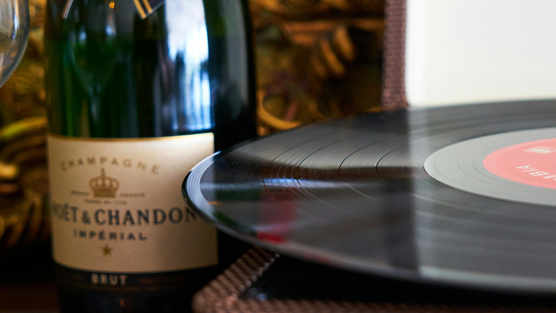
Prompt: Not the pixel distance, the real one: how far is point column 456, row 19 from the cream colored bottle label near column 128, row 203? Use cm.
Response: Approx. 19.3 centimetres

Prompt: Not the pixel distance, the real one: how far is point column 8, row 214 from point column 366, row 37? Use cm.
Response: Approx. 19.2 centimetres

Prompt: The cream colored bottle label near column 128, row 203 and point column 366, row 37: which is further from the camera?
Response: Point column 366, row 37

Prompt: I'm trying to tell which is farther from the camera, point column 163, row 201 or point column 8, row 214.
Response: Point column 8, row 214

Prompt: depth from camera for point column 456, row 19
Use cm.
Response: Approx. 55.6 centimetres

